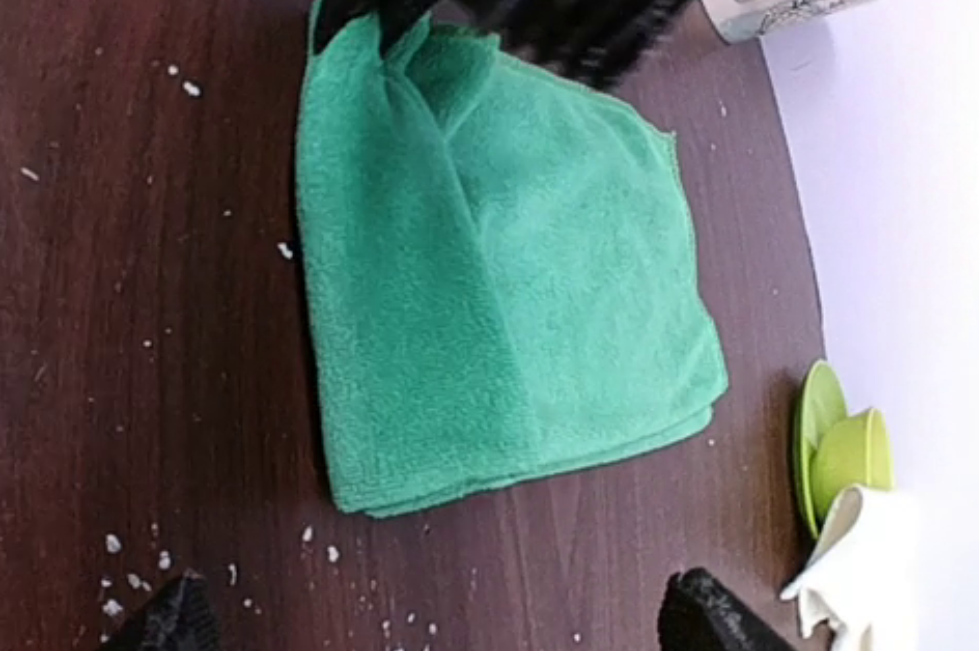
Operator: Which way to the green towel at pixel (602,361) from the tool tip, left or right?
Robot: right
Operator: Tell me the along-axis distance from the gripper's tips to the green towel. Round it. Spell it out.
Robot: fifteen centimetres
